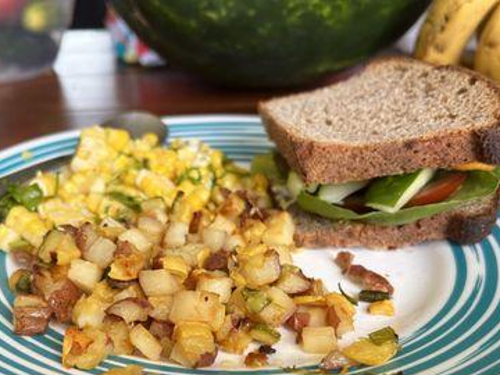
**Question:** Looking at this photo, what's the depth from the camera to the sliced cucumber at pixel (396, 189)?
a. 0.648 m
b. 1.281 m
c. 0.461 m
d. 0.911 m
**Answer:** c. 0.461 m

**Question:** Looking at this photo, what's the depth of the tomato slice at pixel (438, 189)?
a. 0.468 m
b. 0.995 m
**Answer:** a. 0.468 m

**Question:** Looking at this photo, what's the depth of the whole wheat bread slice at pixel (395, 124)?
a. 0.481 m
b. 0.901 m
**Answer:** a. 0.481 m

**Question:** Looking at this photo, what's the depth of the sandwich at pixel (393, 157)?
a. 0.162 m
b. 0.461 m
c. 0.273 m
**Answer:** b. 0.461 m

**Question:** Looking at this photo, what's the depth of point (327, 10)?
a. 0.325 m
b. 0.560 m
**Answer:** b. 0.560 m

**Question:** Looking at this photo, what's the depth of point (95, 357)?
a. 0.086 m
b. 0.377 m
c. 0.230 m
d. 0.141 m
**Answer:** b. 0.377 m

